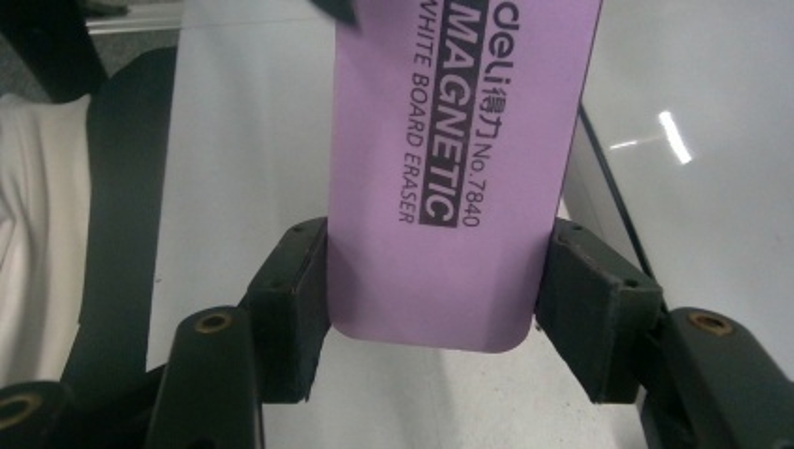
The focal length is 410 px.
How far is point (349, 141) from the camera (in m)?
0.077
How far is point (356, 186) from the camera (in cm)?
7.9
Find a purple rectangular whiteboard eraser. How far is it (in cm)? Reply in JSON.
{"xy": [459, 79], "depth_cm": 7.3}
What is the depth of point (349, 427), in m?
0.153
